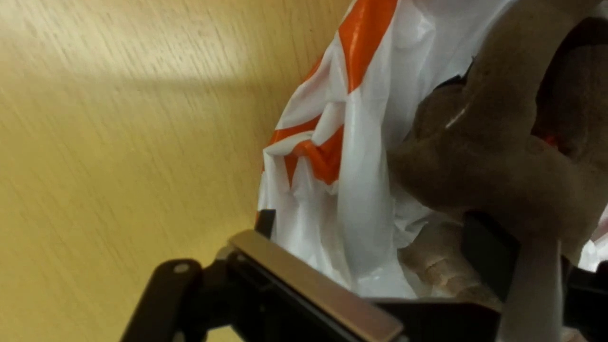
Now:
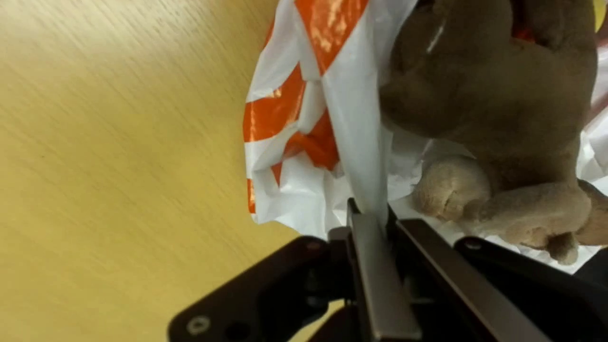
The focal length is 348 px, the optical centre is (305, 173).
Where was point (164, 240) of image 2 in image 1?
[87, 294]
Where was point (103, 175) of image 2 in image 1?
[40, 203]
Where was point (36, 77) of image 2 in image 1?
[4, 81]
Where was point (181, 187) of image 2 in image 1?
[126, 237]
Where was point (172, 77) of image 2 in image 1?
[155, 118]
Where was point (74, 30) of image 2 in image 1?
[66, 45]
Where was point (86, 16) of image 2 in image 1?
[83, 36]
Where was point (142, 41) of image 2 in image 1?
[136, 75]
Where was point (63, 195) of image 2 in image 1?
out of view
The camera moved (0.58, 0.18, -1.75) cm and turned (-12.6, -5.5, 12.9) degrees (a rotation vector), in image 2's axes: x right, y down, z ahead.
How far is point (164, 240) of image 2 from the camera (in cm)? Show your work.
Match in image 1: (87, 294)
Lens distortion: small
Corrected for the turn = (87, 294) rotated by (12.6, 5.5, -12.9) degrees = (162, 246)
Parallax in y = 246 - 240 = 6 px, too small to triangulate
Estimated depth ≈ 29.9 cm
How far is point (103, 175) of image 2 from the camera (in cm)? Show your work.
Match in image 1: (40, 203)
Lens distortion: small
Corrected for the turn = (40, 203) rotated by (12.6, 5.5, -12.9) degrees = (96, 178)
Parallax in x = 96 - 103 = -7 px, too small to triangulate
Estimated depth ≈ 25.1 cm
